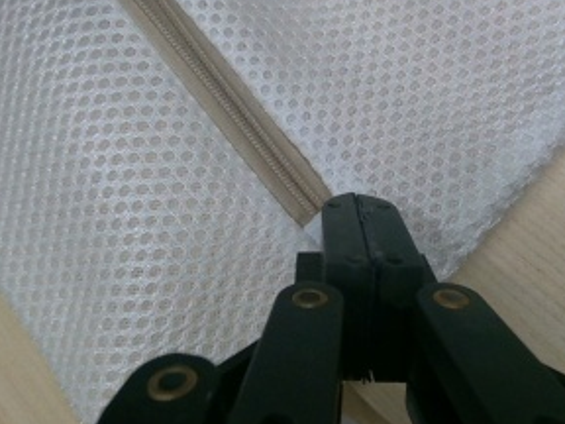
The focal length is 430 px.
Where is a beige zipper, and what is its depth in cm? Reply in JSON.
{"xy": [254, 134], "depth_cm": 12.3}
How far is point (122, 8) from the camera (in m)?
0.13
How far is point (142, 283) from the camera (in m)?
0.12
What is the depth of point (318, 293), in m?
0.07
